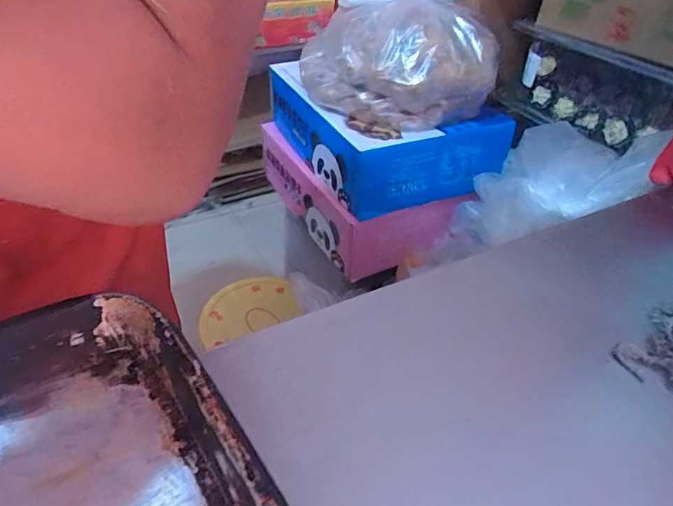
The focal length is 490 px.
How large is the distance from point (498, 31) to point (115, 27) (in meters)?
0.825

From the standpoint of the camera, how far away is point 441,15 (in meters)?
0.707

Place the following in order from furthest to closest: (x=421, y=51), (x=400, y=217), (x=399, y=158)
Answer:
(x=400, y=217) → (x=399, y=158) → (x=421, y=51)

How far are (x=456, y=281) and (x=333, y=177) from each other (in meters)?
0.253

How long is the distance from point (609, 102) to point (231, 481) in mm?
723

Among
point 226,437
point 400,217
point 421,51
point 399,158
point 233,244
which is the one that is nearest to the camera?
point 226,437

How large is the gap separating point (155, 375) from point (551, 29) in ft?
2.337

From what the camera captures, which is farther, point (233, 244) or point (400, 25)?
point (233, 244)

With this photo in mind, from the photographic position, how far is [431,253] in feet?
2.548

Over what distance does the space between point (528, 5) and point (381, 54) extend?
26.5 centimetres

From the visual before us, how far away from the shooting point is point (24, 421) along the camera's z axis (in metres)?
0.237

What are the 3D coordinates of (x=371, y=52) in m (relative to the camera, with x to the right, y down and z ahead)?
(0.052, -0.299, 0.724)

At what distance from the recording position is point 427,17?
27.81 inches

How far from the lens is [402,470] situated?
0.770 m

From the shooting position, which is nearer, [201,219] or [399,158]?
[399,158]

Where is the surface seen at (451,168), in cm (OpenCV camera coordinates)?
(17.9, -13.3, 76.5)

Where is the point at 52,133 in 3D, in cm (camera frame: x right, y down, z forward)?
(-8.4, -3.5, 14.0)

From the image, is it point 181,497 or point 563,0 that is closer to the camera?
point 181,497

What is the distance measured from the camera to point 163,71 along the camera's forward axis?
167 millimetres

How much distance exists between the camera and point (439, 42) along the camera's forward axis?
0.687m

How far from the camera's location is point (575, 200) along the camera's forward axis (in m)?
0.543

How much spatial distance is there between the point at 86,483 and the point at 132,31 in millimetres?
191

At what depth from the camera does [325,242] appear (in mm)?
854
